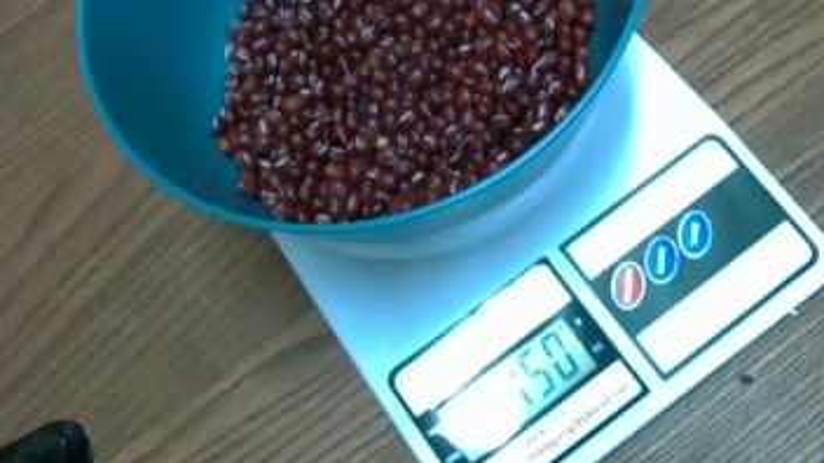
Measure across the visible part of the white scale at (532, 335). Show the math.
Actual span ~ 15.1 cm
Edge pixels: (375, 393), (743, 148)
Span in the image = sqrt((743 - 375)**2 + (393 - 148)**2) = 442 px
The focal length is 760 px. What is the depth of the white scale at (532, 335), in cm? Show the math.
Distance = focal length * actual span / span in the image = 760 * 15.1 / 442 = 26.0 cm
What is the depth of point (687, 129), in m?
0.267
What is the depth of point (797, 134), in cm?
28.2
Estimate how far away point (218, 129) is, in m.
0.259
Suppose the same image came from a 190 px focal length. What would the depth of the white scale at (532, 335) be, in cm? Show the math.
Distance = focal length * actual span / span in the image = 190 * 15.1 / 442 = 6.5 cm
